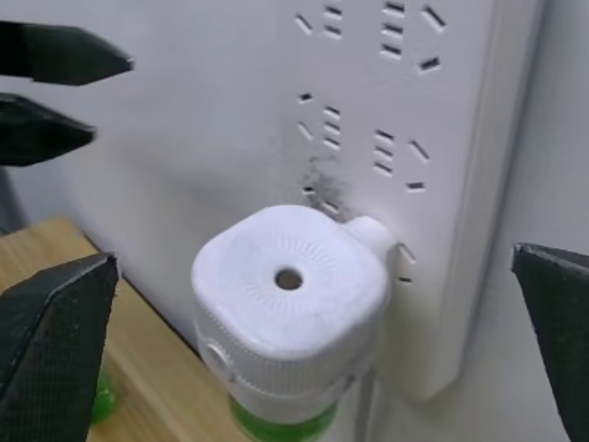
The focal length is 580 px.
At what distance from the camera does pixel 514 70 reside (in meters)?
0.15

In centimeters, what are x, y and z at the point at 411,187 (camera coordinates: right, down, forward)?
(3.5, -1.0, 17.3)

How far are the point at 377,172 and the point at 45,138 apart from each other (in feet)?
0.40

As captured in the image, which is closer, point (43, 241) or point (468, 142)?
point (468, 142)

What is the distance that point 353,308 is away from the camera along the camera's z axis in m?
0.16

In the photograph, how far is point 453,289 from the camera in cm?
18.0

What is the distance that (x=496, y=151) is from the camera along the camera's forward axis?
16.0 centimetres

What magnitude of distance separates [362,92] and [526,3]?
0.05 meters

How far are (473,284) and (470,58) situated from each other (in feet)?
0.26

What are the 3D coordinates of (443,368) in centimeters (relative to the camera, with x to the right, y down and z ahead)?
(5.2, 5.2, 20.4)

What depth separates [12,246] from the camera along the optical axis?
0.61 meters

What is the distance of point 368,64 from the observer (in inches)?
6.52

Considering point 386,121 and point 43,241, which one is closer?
point 386,121

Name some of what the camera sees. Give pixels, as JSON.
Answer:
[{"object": "mosquito repellent heater", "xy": [288, 289]}]

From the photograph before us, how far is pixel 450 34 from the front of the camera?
0.464ft

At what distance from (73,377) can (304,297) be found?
0.300ft

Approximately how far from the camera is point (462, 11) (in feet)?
0.45

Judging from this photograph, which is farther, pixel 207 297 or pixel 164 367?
pixel 164 367
